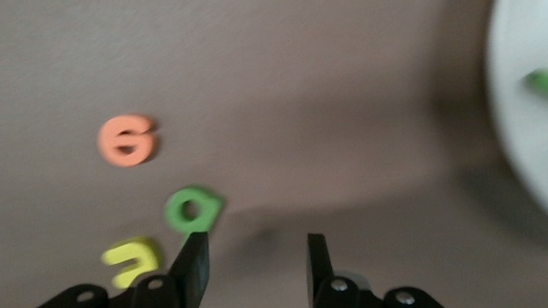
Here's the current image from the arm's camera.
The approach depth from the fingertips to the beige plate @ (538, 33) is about 19 millimeters.
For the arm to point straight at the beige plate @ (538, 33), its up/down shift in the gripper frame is 99 millimeters up.
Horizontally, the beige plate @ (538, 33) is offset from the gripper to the right.
